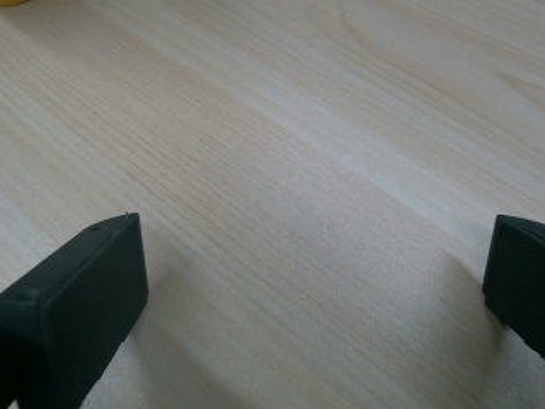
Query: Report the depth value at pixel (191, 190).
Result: 4.5 inches.
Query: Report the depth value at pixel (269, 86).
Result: 5.2 inches.
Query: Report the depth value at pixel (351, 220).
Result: 4.2 inches.
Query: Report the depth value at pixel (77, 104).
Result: 5.2 inches.
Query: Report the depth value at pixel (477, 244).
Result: 4.0 inches.
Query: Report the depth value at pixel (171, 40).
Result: 5.7 inches.
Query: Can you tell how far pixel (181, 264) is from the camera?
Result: 4.0 inches.
